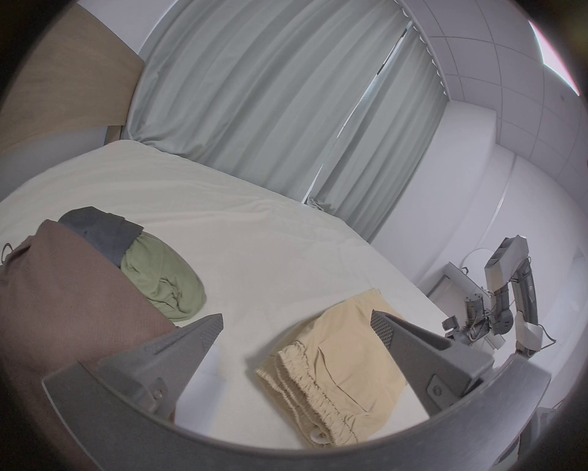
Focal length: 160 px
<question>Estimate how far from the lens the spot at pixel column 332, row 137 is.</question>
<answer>roughly 114.5 centimetres</answer>
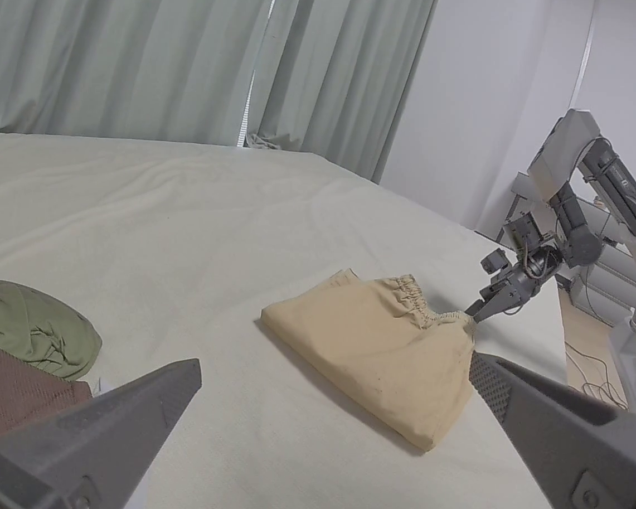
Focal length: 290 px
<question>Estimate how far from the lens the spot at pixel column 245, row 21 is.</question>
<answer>roughly 99.4 centimetres</answer>
